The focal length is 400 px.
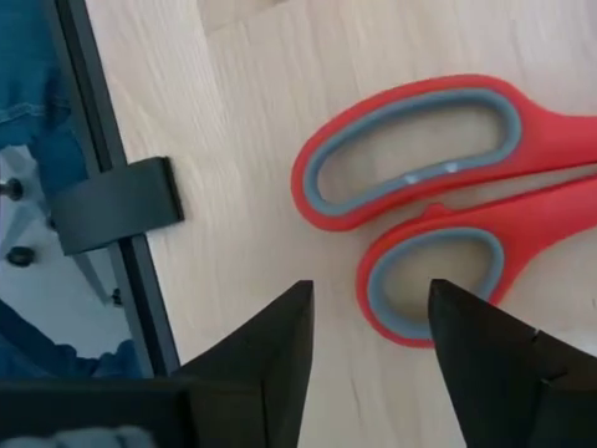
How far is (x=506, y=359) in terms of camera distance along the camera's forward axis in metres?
0.06

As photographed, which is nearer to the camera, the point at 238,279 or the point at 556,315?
the point at 556,315

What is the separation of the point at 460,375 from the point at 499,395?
0.02m

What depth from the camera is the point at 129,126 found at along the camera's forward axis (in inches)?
6.19

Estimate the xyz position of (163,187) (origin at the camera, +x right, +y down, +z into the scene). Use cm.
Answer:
(-4.8, -1.3, 14.8)

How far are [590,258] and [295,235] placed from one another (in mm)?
90

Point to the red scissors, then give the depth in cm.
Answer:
(529,227), 10.4 cm

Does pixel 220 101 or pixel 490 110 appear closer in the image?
pixel 490 110

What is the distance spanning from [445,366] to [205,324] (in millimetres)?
95

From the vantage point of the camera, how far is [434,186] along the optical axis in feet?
0.36

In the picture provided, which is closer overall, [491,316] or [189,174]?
[491,316]

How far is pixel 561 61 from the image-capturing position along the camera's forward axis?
105 millimetres

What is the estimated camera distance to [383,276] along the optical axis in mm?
126

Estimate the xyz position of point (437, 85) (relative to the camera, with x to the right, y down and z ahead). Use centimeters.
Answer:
(3.9, -3.9, 10.9)

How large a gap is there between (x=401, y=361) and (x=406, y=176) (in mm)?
62

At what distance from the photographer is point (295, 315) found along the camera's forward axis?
0.08 meters

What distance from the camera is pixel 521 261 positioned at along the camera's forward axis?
108mm

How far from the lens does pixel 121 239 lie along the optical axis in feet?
0.52
